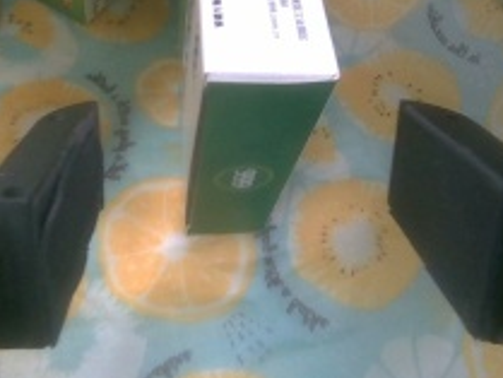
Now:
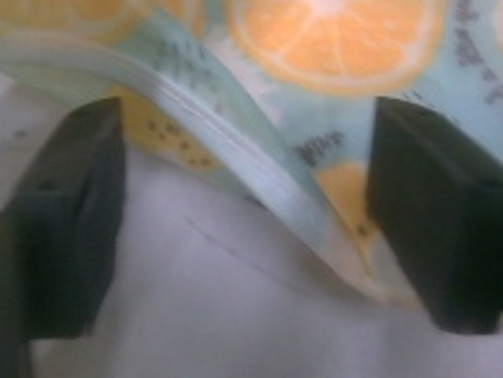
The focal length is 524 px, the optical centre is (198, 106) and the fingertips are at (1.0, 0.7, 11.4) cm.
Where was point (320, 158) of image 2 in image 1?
[175, 373]
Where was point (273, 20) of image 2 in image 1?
[137, 269]
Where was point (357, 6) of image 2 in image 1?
[195, 250]
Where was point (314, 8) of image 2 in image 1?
[165, 256]
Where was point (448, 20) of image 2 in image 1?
[258, 252]
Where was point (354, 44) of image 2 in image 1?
[196, 280]
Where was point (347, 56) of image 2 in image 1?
[191, 290]
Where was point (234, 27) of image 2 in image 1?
[109, 279]
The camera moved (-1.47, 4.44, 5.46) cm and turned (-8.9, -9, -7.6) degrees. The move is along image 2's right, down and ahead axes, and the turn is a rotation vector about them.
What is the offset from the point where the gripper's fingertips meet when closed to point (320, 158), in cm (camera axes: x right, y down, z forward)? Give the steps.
In image 1: (175, 373)
Lens distortion: small
Corrected for the turn = (175, 373) rotated by (8.9, 9, 7.6) degrees = (228, 278)
Disparity in y = 278 - 158 = 120 px
Pixels from centre = 278 - 106 = 172 px
Depth = (focal length × move down - pixels from centre × move ahead) / disparity = (524 × 4.44 - 172 × 5.46) / 120 = (2326.56 - 939.12) / 120 = 1387.44 / 120 = 11.6 cm
Right of the camera = (x - centre x) × depth / focal length = (320 - 198) × 11.6 / 524 = 2.7 cm
Down from the camera = (y - centre y) × depth / focal length = (158 - 106) × 11.6 / 524 = 1.2 cm
From the fingertips = (right, down, depth) - fingertips = (2.7, 1.2, 11.6) - (1.0, 0.7, 11.4) = (1.7, 0.5, 0.2) cm
Between the fingers? yes
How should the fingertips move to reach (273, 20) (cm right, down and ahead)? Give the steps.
In image 1: (137, 269)
Lens distortion: small
Corrected for the turn = (137, 269) rotated by (8.9, 9, 7.6) degrees = (205, 179)
Disparity in y = 179 - 20 = 159 px
Pixels from centre = 179 - 106 = 73 px
Depth = (focal length × move down - pixels from centre × move ahead) / disparity = (524 × 4.44 - 73 × 5.46) / 159 = (2326.56 - 398.58) / 159 = 1927.98 / 159 = 12.1 cm
Right of the camera = (x - centre x) × depth / focal length = (273 - 198) × 12.1 / 524 = 1.7 cm
Down from the camera = (y - centre y) × depth / focal length = (20 - 106) × 12.1 / 524 = -2.0 cm
From the fingertips = (right, down, depth) - fingertips = (1.7, -2.0, 12.1) - (1.0, 0.7, 11.4) = (0.7, -2.7, 0.7) cm
Between the fingers? no
